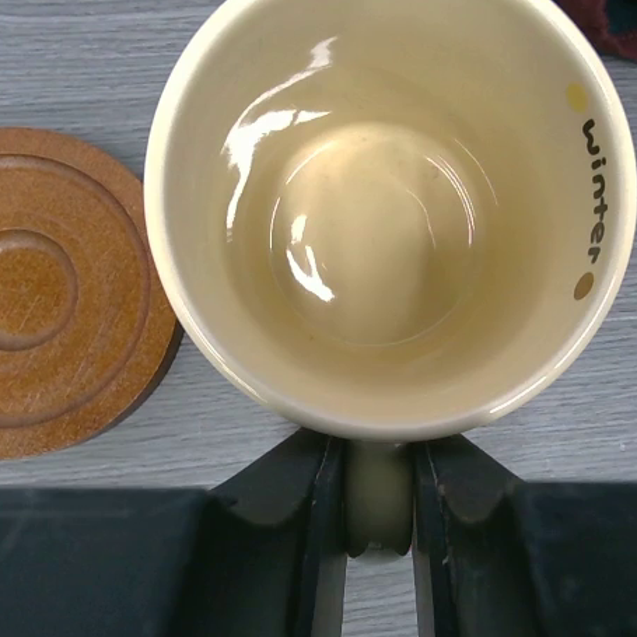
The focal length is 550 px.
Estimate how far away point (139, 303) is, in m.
0.181
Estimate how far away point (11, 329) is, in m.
0.179
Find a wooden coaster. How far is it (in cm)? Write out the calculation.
Pixel: (63, 335)
Endpoints: (63, 136), (63, 447)
Span in pixels = 447 - 136 = 311 px
Physical span ~ 10.2 cm
Distance = focal length * physical span / span in pixels = 550 * 10.2 / 311 = 18.0 cm
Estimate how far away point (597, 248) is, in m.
0.099
